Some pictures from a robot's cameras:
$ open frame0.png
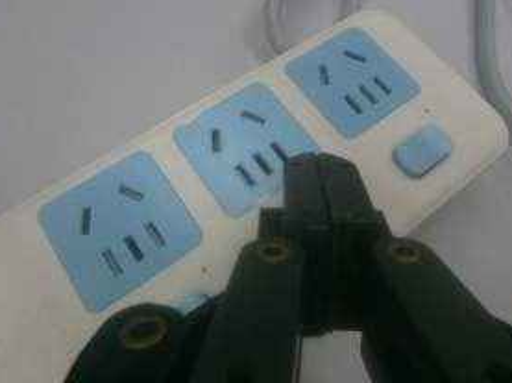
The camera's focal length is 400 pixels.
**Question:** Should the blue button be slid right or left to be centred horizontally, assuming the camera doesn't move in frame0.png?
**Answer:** left

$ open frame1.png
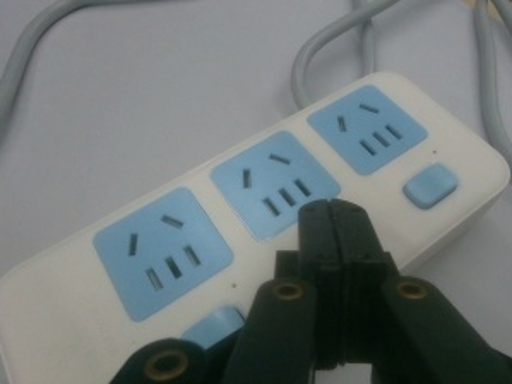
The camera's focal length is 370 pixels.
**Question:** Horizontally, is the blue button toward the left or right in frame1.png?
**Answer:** right

